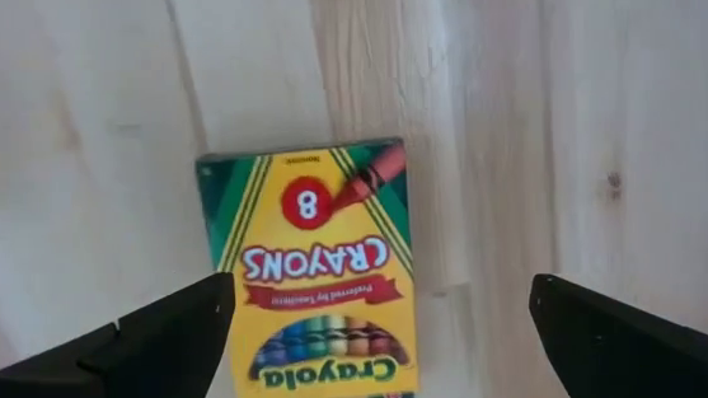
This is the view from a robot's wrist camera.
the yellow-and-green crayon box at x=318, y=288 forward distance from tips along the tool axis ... 33 millimetres
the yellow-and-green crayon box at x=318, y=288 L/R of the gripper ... left
